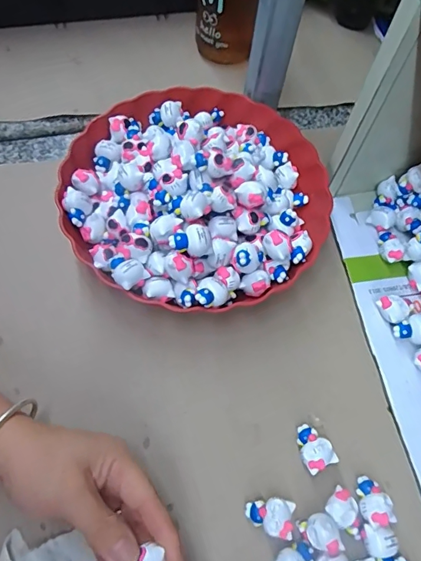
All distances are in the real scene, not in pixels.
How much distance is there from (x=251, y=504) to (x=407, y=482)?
127 mm

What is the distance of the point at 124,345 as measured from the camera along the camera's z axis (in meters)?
0.392

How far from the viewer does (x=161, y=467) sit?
350 millimetres

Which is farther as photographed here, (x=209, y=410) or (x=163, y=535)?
(x=209, y=410)

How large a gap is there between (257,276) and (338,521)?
0.641 ft

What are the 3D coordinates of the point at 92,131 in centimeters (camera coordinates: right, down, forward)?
(-11.6, -14.7, 43.9)

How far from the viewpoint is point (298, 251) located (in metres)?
0.390

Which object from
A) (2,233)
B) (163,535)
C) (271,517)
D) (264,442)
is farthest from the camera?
(2,233)

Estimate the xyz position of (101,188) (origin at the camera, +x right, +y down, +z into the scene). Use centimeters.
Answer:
(-10.3, -8.7, 42.2)

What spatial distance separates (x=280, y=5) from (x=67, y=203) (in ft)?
0.806

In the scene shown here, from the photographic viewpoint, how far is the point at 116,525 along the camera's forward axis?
0.880 feet

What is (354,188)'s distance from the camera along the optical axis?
453 millimetres

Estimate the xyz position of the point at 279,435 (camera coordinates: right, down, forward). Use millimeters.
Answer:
(56, 126, 362)

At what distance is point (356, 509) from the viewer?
1.071ft

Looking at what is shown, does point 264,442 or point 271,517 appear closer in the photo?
point 271,517

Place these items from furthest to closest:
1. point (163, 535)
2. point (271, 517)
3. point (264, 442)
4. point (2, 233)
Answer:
point (2, 233), point (264, 442), point (271, 517), point (163, 535)

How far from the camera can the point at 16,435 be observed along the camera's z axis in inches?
11.44

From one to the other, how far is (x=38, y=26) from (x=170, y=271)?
0.415 metres

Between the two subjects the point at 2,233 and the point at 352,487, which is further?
the point at 2,233

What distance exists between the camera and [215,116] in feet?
1.530

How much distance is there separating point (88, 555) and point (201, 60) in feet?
1.743

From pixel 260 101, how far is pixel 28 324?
31.1 centimetres

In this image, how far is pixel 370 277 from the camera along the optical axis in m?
0.418
